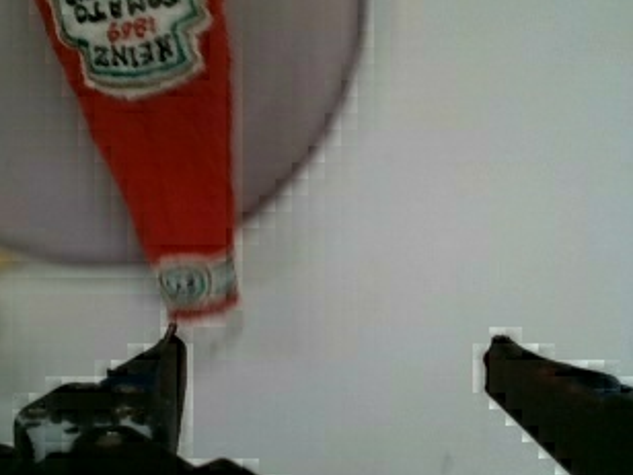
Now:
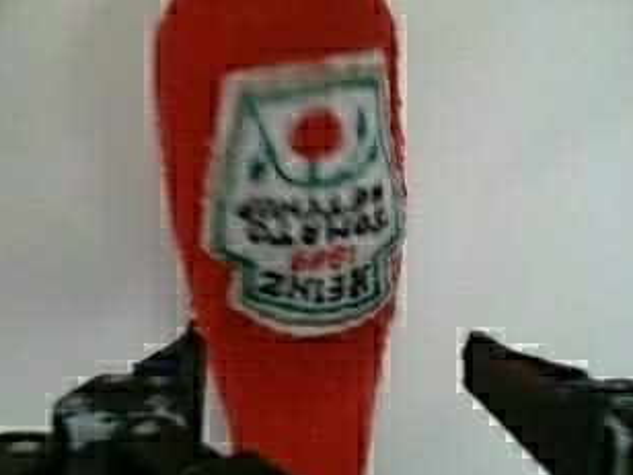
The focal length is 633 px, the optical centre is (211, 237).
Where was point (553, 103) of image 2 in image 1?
out of view
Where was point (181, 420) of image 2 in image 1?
on the gripper
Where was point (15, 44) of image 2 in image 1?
out of view
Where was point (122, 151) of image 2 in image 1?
out of view
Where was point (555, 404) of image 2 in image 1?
on the gripper
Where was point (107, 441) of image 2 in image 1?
on the gripper
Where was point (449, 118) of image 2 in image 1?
out of view
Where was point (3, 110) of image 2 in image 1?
out of view
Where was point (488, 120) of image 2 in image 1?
out of view
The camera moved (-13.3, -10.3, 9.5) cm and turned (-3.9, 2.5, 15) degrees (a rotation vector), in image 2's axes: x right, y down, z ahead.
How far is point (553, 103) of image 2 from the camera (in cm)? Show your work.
In image 1: out of view, so can't triangulate
Depth by eye: about 21.0 cm
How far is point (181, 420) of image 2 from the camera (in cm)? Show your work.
In image 1: it moves with the camera, so can't triangulate
Depth by eye: about 11.2 cm
